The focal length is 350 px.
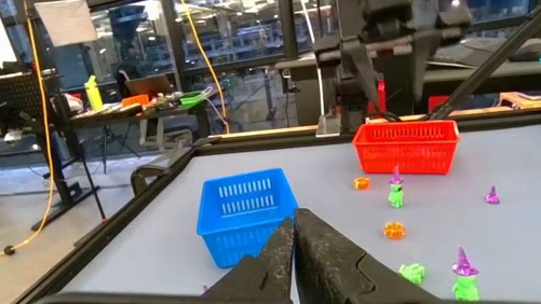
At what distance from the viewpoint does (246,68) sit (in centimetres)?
322.6

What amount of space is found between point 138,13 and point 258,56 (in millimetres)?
1174

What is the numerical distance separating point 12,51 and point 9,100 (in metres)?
1.519

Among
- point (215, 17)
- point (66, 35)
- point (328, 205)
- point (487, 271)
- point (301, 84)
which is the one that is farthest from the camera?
point (215, 17)

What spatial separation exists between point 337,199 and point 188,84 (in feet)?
9.776

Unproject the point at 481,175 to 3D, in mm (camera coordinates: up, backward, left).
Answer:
(-33, -504, -295)

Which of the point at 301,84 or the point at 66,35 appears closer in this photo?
the point at 301,84

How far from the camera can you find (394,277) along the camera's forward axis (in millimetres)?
64

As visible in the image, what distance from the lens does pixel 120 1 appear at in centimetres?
310.4

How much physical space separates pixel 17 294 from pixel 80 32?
180.5cm

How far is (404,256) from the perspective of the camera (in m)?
0.362

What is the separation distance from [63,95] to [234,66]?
1.573 meters

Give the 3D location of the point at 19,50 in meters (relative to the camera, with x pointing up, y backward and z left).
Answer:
(0.939, -3.101, 2.303)

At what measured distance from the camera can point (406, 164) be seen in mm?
543

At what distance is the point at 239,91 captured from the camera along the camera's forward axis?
10.778ft

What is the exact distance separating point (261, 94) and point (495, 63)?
2718mm

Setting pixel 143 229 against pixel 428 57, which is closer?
pixel 428 57

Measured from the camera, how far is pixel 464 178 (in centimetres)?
50.5

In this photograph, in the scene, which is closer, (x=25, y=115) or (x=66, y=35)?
(x=25, y=115)

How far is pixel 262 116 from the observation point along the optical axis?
3.344 m

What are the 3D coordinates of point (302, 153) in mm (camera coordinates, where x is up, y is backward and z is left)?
(-4, -704, -63)

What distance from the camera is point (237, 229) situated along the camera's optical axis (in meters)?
0.358

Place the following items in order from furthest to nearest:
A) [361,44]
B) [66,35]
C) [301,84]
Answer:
[66,35] > [301,84] > [361,44]
